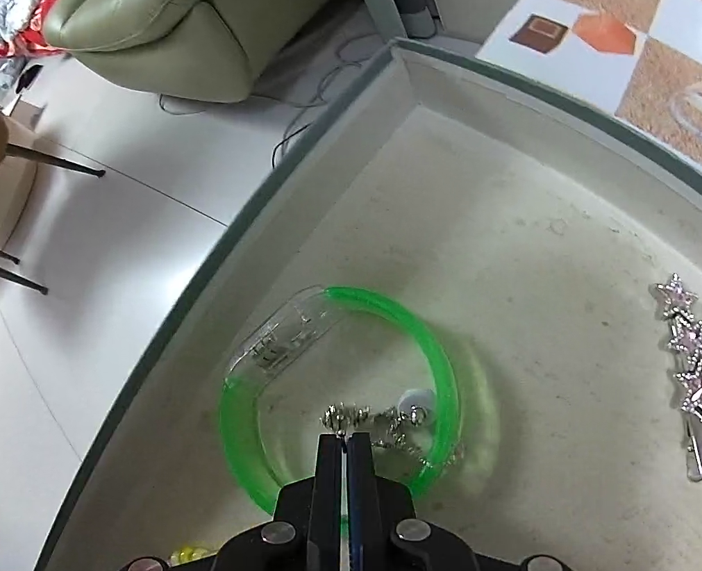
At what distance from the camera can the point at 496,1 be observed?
71.9 centimetres

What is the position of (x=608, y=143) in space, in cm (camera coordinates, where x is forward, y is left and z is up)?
(10.5, -7.5, 4.4)

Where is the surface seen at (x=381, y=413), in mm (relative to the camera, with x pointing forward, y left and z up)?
(127, -9, -39)

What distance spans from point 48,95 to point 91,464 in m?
2.688

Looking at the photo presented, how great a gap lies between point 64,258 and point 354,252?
1.427m

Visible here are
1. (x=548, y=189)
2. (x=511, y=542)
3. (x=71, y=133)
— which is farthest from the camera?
(x=71, y=133)

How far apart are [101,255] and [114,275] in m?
0.115

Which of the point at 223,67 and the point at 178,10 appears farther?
the point at 223,67

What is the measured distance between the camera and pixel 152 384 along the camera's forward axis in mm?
137

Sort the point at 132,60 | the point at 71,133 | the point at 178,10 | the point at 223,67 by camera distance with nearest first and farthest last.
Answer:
the point at 178,10, the point at 223,67, the point at 132,60, the point at 71,133

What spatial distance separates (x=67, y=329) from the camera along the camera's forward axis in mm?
1092

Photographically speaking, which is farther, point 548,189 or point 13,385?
point 13,385

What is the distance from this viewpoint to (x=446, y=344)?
0.423ft

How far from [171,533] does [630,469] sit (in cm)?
17.0

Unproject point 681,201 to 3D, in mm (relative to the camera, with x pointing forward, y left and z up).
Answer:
(97, -97, 28)

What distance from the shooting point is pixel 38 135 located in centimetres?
170.5

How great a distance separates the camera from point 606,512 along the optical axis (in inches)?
3.74

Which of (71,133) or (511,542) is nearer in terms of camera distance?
(511,542)

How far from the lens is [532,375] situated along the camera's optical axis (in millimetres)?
117

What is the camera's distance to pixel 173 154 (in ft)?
3.645

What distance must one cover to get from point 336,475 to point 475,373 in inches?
2.09

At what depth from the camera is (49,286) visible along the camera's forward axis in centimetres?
119.7

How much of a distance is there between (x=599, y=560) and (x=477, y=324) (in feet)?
0.274
